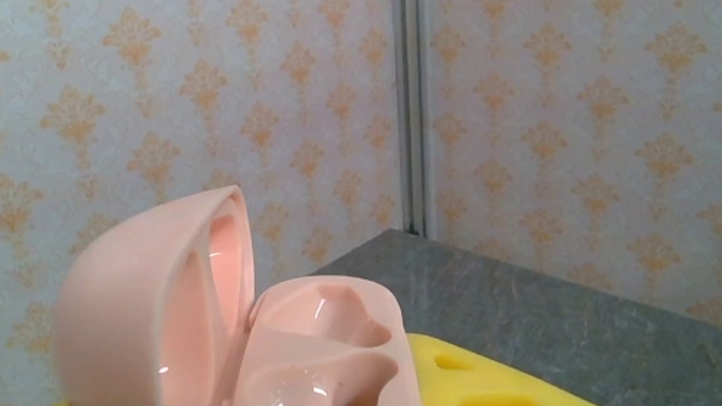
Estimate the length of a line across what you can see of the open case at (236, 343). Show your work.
True span ≈ 4.2 cm
Edge pixels: (53, 343), (407, 343)
Span in the image = 407 - 53 = 354 px
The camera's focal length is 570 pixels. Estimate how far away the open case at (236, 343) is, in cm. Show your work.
Distance = focal length * true span / span in the image = 570 * 4.2 / 354 = 6.8 cm
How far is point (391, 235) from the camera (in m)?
0.864
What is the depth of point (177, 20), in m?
0.577
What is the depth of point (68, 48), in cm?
50.5
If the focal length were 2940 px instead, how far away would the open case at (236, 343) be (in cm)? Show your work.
Distance = focal length * true span / span in the image = 2940 * 4.2 / 354 = 34.9 cm
